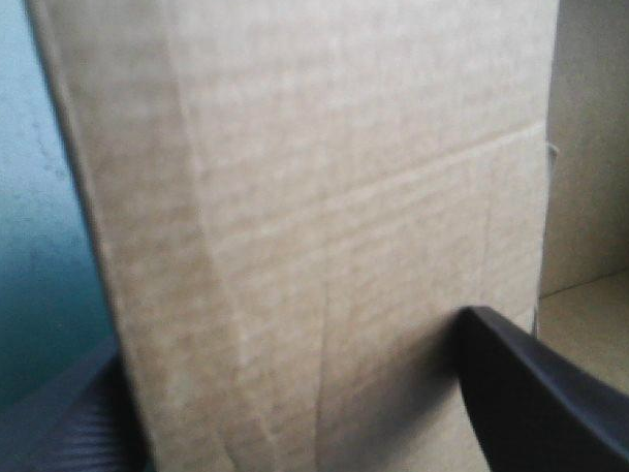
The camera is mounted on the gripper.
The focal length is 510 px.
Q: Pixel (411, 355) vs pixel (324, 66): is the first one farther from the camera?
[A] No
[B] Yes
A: B
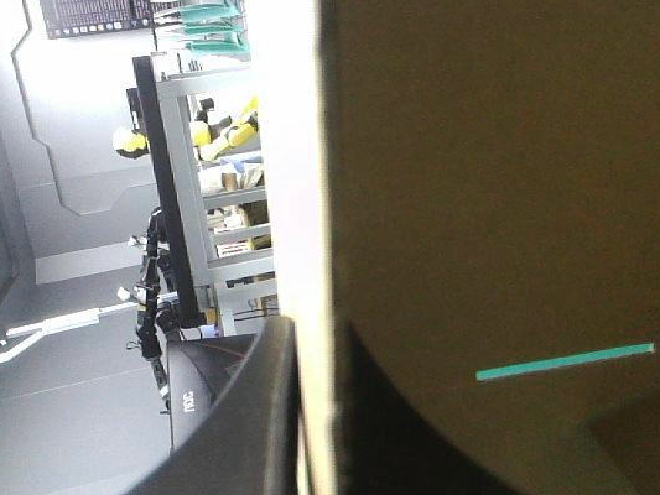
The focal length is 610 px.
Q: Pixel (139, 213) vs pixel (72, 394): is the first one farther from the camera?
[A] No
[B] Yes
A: B
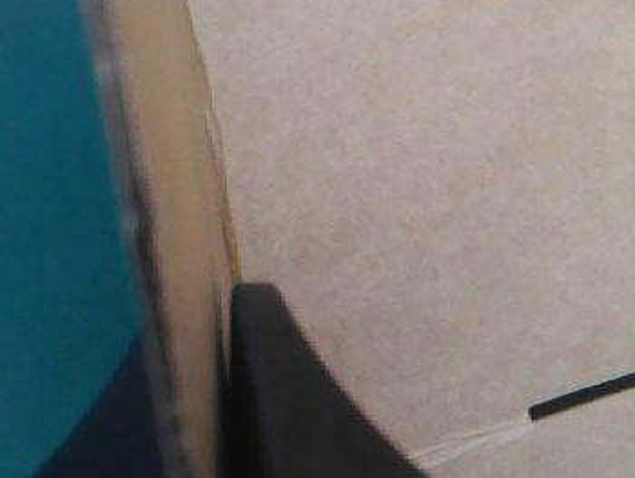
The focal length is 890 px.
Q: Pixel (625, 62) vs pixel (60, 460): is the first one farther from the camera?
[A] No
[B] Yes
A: B
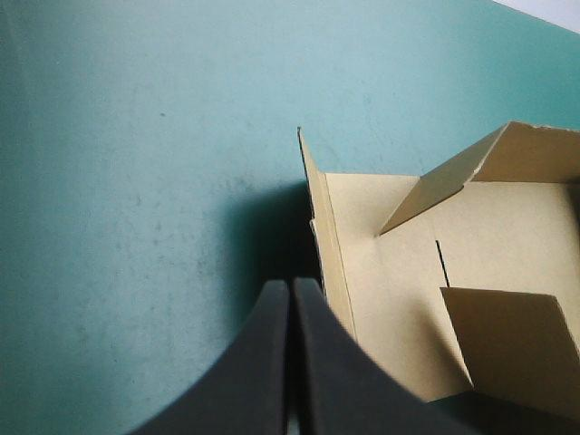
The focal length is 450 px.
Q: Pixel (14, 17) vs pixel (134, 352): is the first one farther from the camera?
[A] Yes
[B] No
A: A
